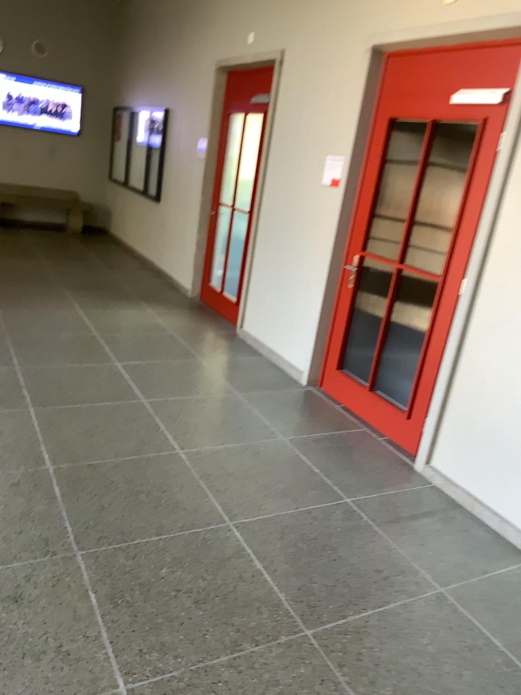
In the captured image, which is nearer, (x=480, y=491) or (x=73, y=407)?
(x=480, y=491)

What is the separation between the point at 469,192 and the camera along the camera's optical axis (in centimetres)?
317

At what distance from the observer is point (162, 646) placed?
1.95 metres

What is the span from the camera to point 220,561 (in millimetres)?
2375

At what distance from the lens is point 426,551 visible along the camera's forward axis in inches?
105

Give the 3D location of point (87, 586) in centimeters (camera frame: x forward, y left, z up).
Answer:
(213, 64, -91)

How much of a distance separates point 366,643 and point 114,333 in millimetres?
3330

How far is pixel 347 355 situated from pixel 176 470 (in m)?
1.75

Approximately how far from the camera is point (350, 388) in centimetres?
416

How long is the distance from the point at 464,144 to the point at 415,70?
554 millimetres

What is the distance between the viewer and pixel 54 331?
4.61 m

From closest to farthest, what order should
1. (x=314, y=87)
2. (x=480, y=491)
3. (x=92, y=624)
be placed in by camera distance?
1. (x=92, y=624)
2. (x=480, y=491)
3. (x=314, y=87)

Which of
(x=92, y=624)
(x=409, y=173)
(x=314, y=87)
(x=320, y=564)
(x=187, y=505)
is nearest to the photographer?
(x=92, y=624)

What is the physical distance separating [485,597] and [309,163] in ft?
10.7

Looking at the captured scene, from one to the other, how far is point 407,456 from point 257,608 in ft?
5.49

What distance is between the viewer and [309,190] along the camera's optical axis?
14.8 feet

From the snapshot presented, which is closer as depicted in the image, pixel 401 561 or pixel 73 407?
pixel 401 561

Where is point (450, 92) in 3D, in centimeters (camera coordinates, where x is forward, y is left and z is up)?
(331, -110, 142)

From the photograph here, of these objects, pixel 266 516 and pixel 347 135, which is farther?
pixel 347 135

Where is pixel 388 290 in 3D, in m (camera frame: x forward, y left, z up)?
(3.77, -0.84, 0.32)

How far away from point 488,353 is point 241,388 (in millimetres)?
1759

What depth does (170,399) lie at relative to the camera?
3.79 metres

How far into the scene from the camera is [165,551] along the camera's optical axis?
238 cm
